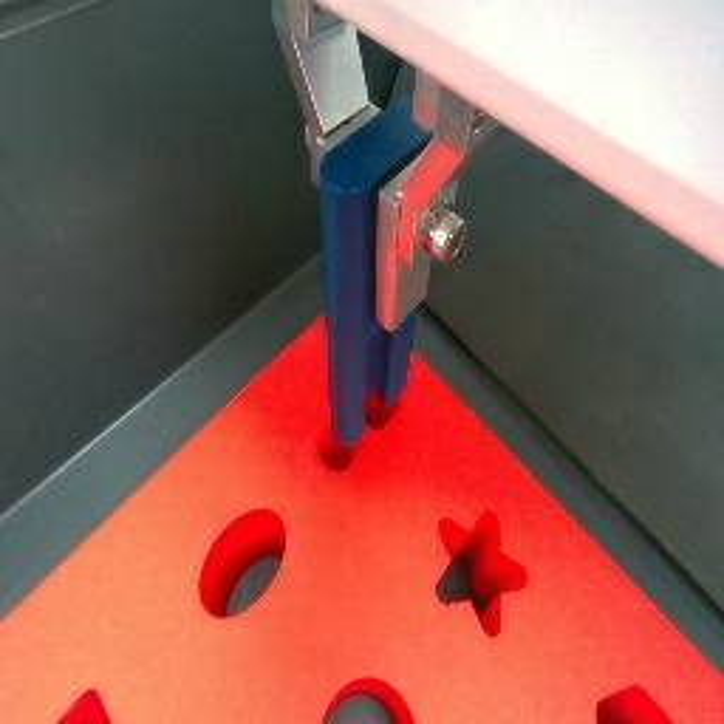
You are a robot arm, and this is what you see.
- Compared with the spot at x=46, y=128, is the spot at x=258, y=60 farther from the camera? (Y/N)
- Y.
- Range to the spot at x=363, y=507? Use a full sentence.
- The spot at x=363, y=507 appears at a camera distance of 18.7cm.
- Does the spot at x=482, y=513 fall at a range of less than 9cm from the camera? (Y/N)
- N.
